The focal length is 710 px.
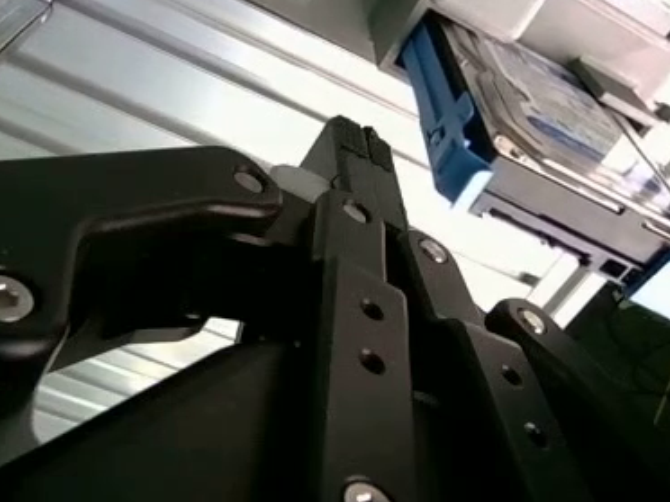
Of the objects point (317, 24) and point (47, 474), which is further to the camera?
point (317, 24)

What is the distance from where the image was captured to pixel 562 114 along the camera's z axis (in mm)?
266

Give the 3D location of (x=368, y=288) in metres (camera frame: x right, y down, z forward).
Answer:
(0.005, 0.005, 0.100)

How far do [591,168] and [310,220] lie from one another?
0.460 feet

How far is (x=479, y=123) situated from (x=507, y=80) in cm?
5.6

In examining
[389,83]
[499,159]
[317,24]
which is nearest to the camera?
[499,159]

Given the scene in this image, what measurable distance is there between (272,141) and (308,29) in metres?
0.063

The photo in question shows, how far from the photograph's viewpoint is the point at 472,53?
0.270 m

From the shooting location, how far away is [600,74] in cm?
33.4

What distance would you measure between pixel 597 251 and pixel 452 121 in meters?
0.060

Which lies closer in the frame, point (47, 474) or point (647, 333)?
point (47, 474)

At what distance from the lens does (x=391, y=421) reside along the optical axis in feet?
0.258

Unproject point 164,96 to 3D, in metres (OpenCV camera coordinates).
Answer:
(-0.086, -0.078, 0.352)

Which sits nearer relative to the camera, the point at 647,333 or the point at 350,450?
the point at 350,450

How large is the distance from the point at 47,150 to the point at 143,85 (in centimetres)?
6.7

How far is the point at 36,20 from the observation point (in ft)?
0.997

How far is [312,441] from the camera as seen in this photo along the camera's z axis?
0.232 feet

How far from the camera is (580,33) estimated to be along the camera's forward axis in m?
0.331

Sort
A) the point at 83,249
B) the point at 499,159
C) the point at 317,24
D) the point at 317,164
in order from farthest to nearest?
the point at 317,24, the point at 499,159, the point at 317,164, the point at 83,249

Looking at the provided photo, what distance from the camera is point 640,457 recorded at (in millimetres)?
101

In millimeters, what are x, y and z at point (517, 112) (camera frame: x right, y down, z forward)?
(61, -46, 237)

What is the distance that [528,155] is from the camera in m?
0.210

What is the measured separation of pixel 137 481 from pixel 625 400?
3.11 inches
